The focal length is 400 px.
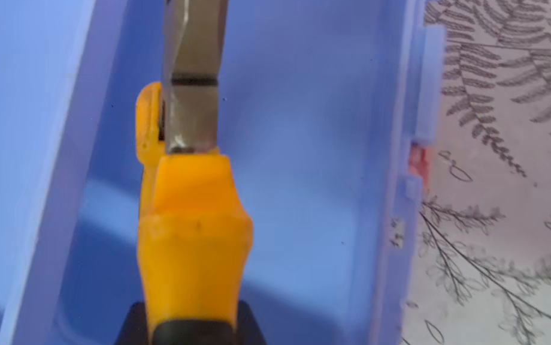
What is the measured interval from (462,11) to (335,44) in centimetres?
5.6

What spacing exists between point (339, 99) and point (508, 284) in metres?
0.091

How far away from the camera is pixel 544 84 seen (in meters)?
0.189

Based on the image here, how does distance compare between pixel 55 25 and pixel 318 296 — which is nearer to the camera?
pixel 55 25

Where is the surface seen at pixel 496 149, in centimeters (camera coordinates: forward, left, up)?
(19.0, -8.8, 1.1)

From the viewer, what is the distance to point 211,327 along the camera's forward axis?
7.7 cm

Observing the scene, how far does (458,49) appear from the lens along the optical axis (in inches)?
7.62

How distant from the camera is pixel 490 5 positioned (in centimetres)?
19.3

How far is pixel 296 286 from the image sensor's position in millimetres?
192

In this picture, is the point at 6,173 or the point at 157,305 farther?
the point at 6,173

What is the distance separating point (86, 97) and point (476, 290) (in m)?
0.164

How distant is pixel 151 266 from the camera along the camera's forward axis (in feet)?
0.243

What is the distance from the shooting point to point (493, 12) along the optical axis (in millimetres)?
193

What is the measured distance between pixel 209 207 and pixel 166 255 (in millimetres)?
11

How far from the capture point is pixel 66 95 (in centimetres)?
10.3

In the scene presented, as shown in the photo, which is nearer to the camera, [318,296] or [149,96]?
[149,96]

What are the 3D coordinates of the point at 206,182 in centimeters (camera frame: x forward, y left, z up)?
(7.8, 1.4, -0.2)

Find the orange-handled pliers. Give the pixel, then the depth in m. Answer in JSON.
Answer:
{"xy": [195, 221], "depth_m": 0.074}
